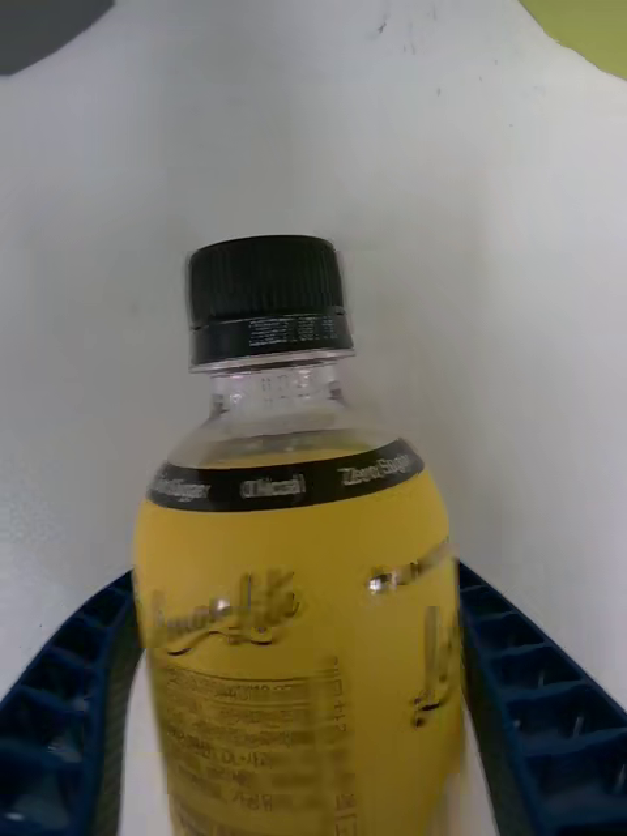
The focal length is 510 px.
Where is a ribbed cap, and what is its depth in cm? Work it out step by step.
Pixel: (271, 294)
Edge pixels: (260, 238), (272, 353)
Size in the image = sqrt((272 - 260)**2 + (353 - 238)**2) = 116 px
Real size ~ 2.0 cm
Depth = focal length * real size / size in the image = 510 * 2.0 / 116 = 8.8 cm
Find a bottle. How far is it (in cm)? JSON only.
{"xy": [297, 598], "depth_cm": 8.0}
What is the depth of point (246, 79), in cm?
12.7
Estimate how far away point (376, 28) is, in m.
0.127
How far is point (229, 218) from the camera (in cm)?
13.0
